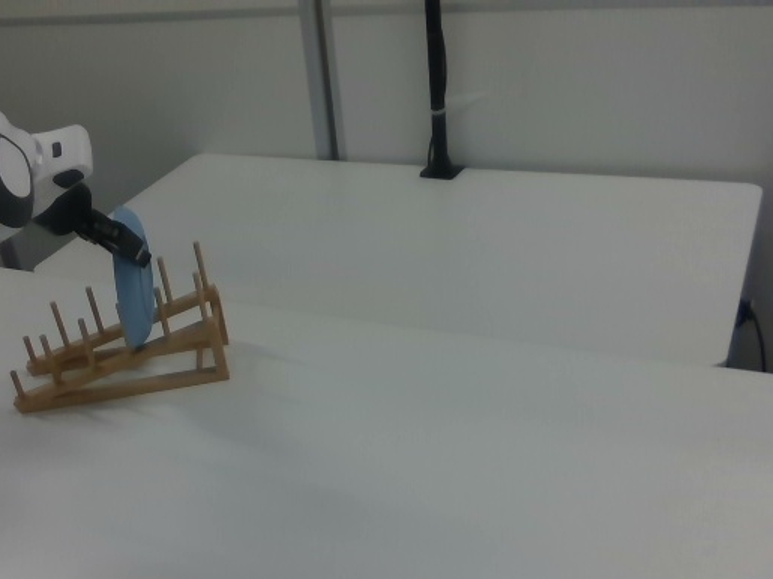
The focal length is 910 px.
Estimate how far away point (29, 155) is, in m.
1.013
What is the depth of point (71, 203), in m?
1.078
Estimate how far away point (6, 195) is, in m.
0.920
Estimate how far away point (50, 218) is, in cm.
107.6
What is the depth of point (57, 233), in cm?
110.5
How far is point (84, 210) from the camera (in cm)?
109.7
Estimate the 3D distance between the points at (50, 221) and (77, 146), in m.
0.103
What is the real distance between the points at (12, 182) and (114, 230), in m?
0.188
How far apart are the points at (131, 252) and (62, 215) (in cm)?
10.2
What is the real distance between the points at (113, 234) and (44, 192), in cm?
10.3
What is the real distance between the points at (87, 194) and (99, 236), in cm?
5.8
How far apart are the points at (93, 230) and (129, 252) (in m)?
0.054
